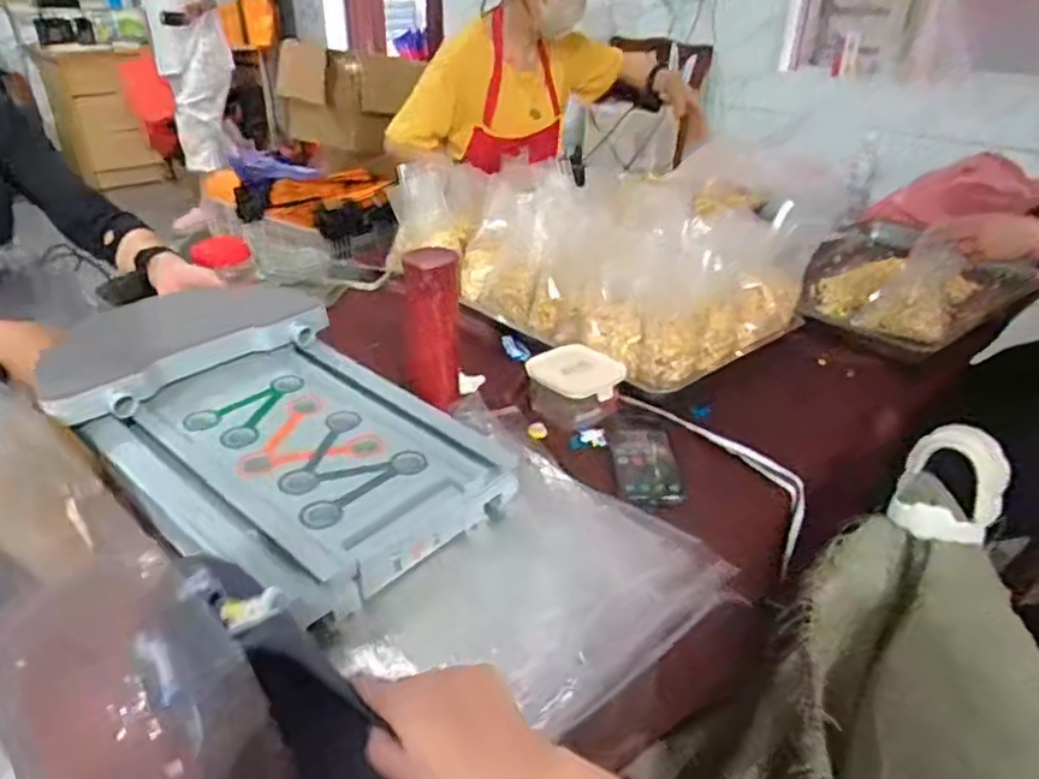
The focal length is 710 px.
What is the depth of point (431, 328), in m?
0.84
